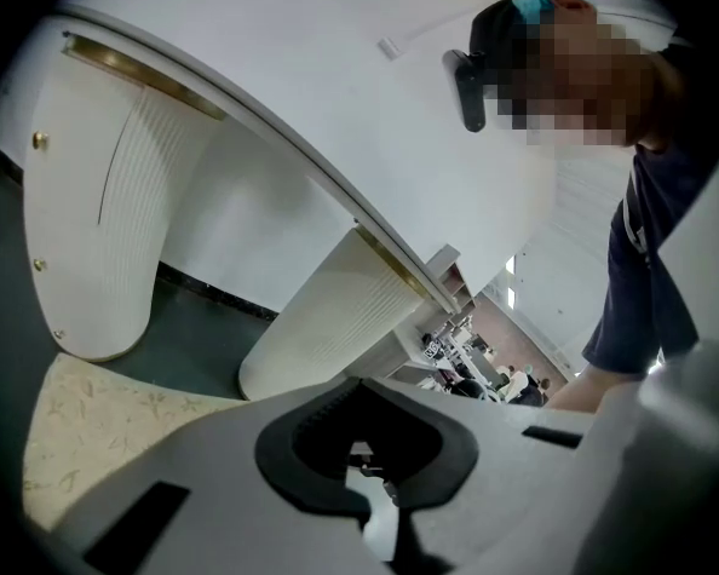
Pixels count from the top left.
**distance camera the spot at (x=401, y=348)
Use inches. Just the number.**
41.4

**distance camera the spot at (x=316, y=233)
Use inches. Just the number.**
29.7

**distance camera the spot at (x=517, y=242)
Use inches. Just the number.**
53.8

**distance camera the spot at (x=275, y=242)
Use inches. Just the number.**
27.9

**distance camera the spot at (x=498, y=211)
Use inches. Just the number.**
40.9

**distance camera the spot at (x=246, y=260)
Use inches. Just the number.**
27.7

